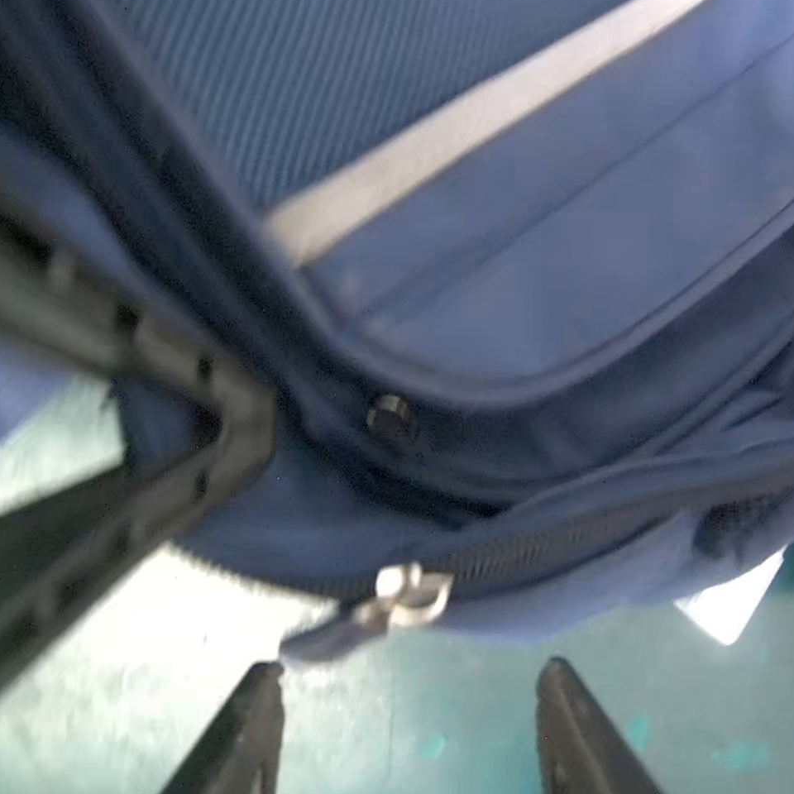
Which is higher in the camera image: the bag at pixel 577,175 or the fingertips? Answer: the bag at pixel 577,175
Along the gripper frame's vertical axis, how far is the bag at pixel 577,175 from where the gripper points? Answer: up 6.9cm
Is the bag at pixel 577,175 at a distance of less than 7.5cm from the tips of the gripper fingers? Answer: no
